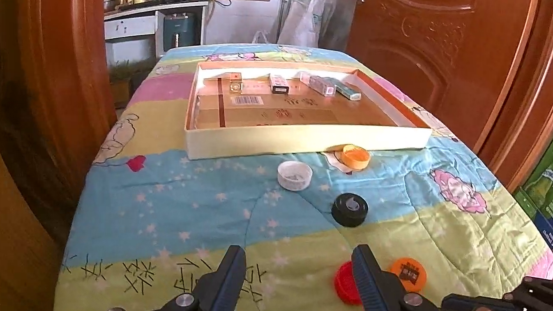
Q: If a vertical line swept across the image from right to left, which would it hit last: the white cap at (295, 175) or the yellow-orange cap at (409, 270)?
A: The white cap.
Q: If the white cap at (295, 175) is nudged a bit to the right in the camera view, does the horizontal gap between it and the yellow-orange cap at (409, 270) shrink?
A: Yes.
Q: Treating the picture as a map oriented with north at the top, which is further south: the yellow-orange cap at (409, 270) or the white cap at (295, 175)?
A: The yellow-orange cap.
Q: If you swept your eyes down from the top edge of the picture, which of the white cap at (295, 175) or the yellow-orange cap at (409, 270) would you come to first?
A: The white cap.
